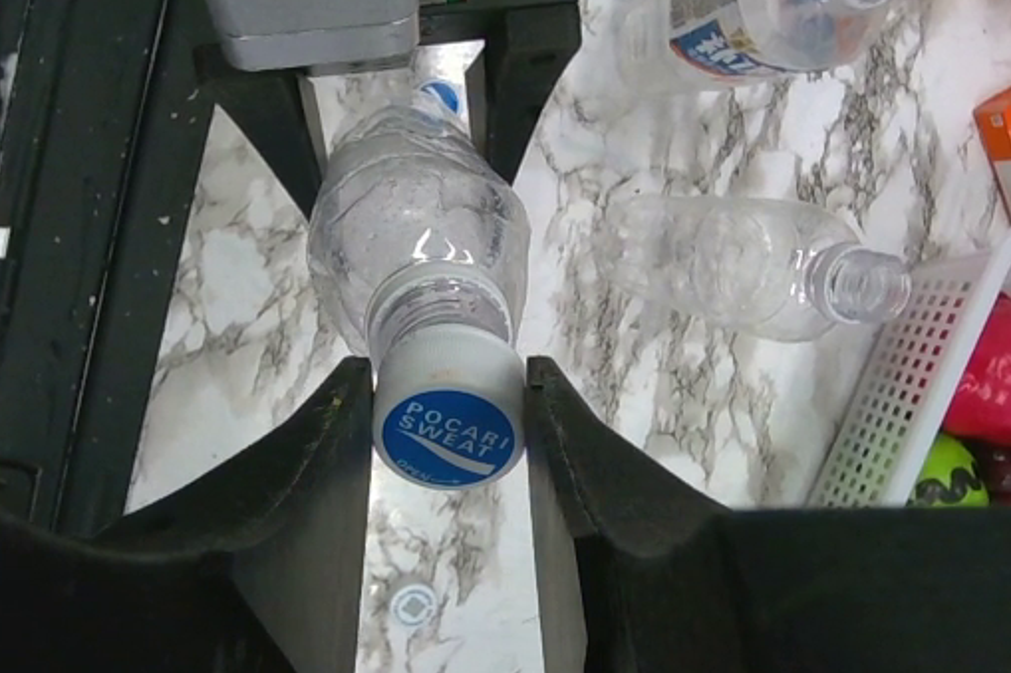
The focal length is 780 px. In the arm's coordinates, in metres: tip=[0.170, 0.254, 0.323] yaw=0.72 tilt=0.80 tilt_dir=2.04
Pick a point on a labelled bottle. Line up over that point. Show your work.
Labelled bottle: pixel (420, 239)
Going straight down, the gripper lands at: (452, 375)
Error right in the picture ≈ 0.000 m
Error up in the picture ≈ 0.024 m
Picture right, in the arm's axes = (cos(yaw), sin(yaw)) = (cos(0.72), sin(0.72)) = (0.752, 0.659)
Picture up, in the arm's axes = (-sin(yaw), cos(yaw)) = (-0.659, 0.752)
Move = error right × picture right + error up × picture up = 0.000 × (0.752, 0.659) + 0.024 × (-0.659, 0.752) = (-0.016, 0.018) m
New position = tip + move = (0.170, 0.254) + (-0.016, 0.018) = (0.154, 0.272) m
Distance to move = √((-0.016)² + 0.018²) = 0.024 m
Lined up already (within 0.02 m)? 0.024 ≥ 0.02, so no
